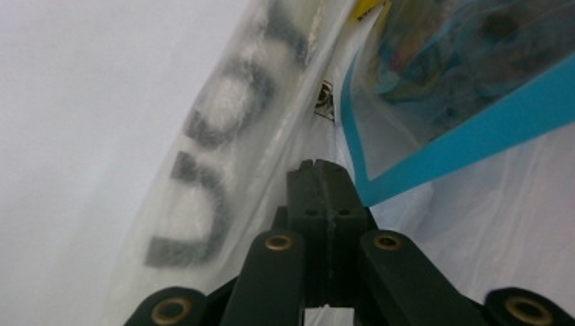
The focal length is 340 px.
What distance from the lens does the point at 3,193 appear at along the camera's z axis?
0.347 ft

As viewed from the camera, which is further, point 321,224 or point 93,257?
point 93,257

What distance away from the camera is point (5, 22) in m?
0.12

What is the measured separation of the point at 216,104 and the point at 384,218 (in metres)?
0.07

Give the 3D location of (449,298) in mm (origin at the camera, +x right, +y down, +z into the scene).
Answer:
(27, 23, 56)

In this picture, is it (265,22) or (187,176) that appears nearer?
(187,176)

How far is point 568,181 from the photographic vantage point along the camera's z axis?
14.7 centimetres

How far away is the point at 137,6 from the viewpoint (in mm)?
135

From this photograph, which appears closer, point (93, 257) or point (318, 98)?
point (93, 257)

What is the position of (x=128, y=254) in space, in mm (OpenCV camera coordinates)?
(-46, 26, 94)

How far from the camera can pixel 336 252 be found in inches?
3.13

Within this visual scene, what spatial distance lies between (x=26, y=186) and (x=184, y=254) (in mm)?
59

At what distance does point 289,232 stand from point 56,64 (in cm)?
11.0

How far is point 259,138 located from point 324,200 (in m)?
0.04

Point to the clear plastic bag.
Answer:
(210, 167)

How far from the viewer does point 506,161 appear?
0.483 feet

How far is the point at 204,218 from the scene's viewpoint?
0.10 metres

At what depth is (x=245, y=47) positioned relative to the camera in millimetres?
124
